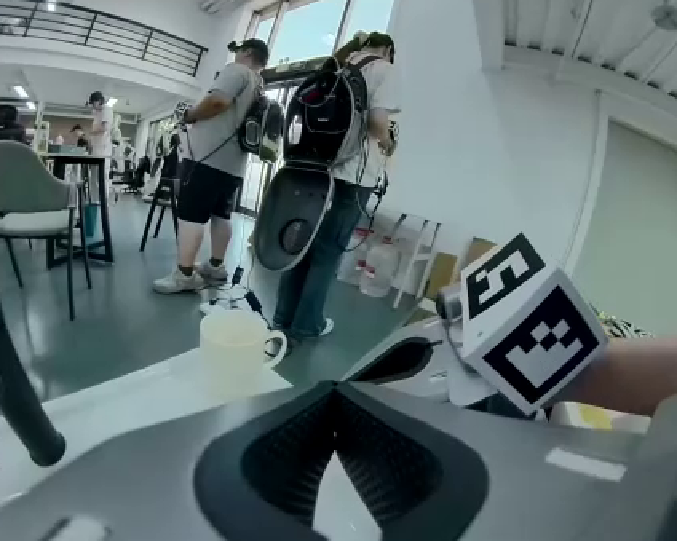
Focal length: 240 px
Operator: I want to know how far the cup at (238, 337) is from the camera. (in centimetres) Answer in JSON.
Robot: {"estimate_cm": 31}
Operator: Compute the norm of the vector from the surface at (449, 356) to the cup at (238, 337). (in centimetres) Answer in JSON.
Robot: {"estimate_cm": 27}
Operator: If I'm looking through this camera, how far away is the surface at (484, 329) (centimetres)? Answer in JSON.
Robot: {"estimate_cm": 11}
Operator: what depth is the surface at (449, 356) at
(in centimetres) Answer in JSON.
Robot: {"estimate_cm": 16}
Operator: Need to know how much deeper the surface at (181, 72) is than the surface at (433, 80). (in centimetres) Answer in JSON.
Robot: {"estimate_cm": 182}
